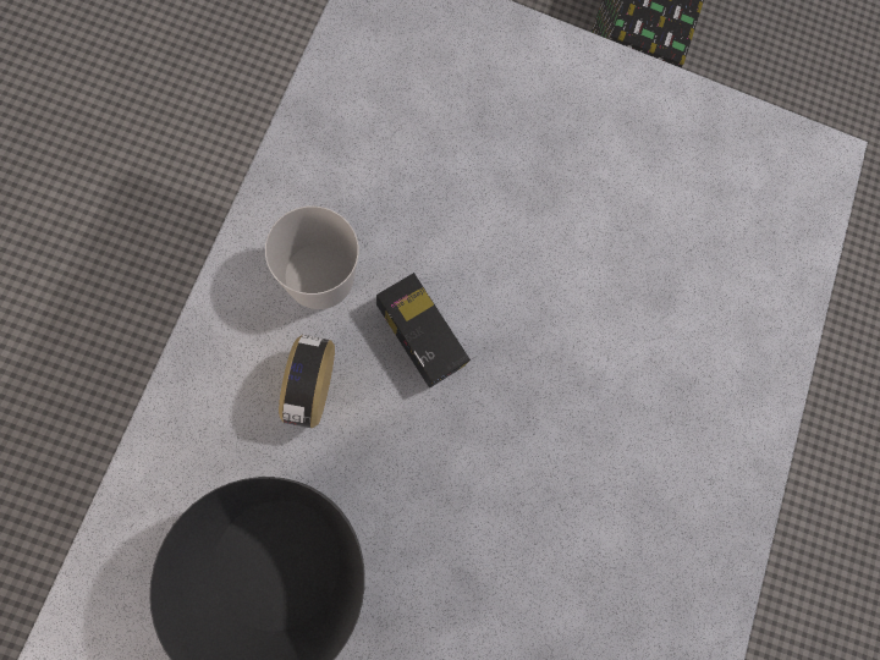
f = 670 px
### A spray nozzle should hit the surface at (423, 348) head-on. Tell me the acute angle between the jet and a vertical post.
0 deg

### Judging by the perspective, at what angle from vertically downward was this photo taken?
13 deg

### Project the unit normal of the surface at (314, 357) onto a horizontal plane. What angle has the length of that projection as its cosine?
64 deg

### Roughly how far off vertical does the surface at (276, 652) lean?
20 deg

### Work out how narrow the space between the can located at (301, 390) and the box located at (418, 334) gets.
6.1 cm

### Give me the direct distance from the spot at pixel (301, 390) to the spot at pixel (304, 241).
17.4 cm

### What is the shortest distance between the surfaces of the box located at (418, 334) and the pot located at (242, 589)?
14.3 cm

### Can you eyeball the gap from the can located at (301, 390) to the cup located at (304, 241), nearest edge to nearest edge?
3.2 cm

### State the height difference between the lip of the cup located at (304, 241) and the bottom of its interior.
8.6 cm

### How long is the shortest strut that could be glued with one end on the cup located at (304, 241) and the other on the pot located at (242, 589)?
16.2 cm

